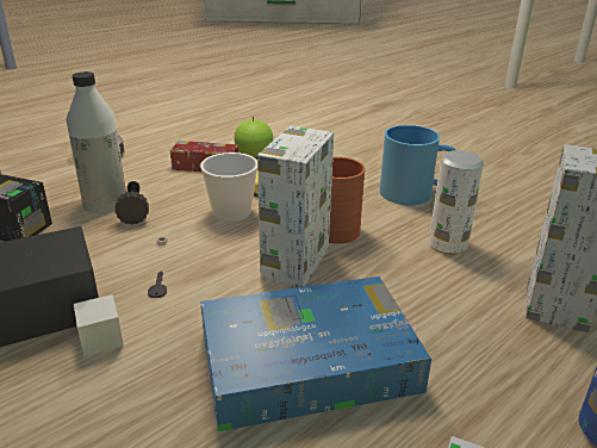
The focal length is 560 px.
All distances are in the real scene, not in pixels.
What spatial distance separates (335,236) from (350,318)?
21.4 cm

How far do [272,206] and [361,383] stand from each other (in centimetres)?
22.8

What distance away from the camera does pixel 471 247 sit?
2.573 ft

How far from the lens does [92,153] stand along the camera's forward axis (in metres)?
0.797

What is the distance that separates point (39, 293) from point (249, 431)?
26.8 cm

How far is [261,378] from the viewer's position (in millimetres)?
510

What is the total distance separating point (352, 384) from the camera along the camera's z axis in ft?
1.726

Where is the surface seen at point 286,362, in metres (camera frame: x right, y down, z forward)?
(-0.011, 0.129, 0.527)

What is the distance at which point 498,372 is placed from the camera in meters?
0.585

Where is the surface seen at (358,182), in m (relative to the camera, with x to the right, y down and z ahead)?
(0.080, -0.055, 0.747)

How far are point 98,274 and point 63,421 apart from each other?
0.230 metres

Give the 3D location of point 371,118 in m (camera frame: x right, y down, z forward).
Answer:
(0.159, -0.231, 1.216)

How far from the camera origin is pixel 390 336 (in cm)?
56.0

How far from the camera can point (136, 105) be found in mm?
1274

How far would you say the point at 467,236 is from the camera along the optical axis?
0.757 meters

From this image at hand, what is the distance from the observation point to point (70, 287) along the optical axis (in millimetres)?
604

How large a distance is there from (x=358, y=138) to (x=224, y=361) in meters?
0.688
